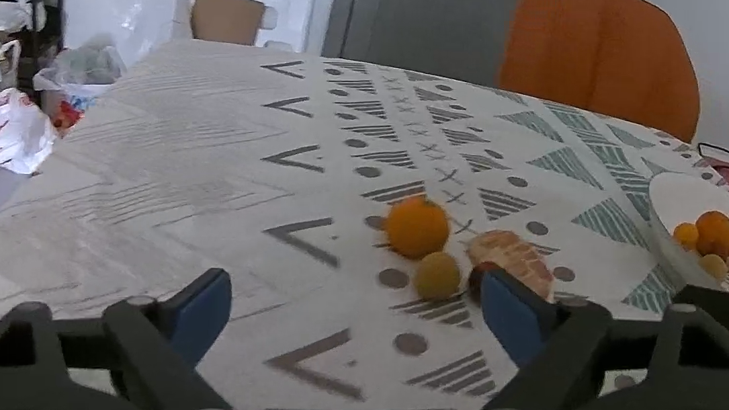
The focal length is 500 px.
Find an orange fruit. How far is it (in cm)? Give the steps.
Position in the image: (418, 226)
Edges: (387, 237), (447, 217)
Size in the image = √((447 − 387)² + (237 − 217)²) = 63 px
Actual size ≈ 3.7 cm
Distance = focal length × actual size ÷ size in the image = 500 × 3.7 ÷ 63 = 29.4 cm
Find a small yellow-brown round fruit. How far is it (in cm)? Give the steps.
Position in the image: (437, 280)
Edges: (437, 252), (437, 300)
Size in the image = 300 − 252 = 48 px
Actual size ≈ 2.7 cm
Distance = focal length × actual size ÷ size in the image = 500 × 2.7 ÷ 48 = 28.1 cm
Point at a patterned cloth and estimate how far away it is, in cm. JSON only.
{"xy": [261, 165], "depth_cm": 34.1}
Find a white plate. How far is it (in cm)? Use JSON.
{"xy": [679, 198], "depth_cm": 40.0}
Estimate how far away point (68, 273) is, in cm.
21.9
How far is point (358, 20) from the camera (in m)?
1.72
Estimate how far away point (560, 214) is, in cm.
37.4
